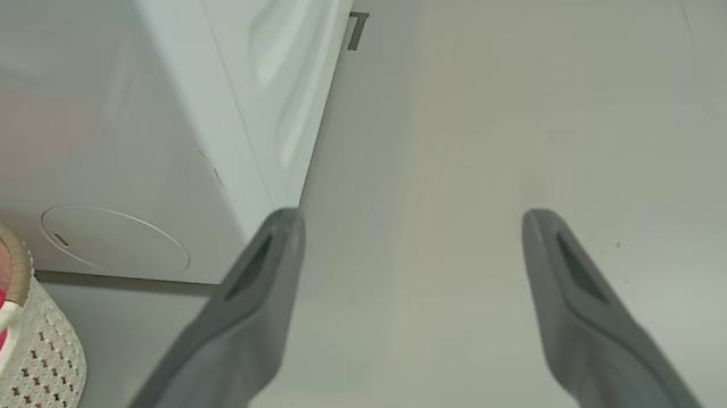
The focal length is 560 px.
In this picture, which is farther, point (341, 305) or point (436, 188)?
point (436, 188)

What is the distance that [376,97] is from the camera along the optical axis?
697mm

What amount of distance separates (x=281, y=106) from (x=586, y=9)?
52.9cm

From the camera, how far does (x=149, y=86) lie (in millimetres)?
314

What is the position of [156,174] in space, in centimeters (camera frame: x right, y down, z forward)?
(-13.9, -2.0, 37.7)

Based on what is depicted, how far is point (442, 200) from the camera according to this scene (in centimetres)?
58.8

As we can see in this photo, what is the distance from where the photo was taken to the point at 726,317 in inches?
19.04

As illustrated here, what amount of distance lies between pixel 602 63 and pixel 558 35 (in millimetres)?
76

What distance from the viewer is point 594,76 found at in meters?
0.699

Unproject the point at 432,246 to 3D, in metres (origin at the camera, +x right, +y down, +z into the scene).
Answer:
(0.067, 0.042, 0.552)

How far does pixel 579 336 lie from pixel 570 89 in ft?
2.165

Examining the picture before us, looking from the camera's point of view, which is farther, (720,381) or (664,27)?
(664,27)

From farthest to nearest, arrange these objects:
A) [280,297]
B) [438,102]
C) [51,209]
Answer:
[438,102] → [51,209] → [280,297]

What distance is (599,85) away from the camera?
2.257 ft

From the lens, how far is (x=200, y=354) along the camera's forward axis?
0.079 m

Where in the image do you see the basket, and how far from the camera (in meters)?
(27,381), 0.367 meters

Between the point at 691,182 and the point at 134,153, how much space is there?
0.547 meters

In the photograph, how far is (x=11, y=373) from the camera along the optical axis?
1.148 feet
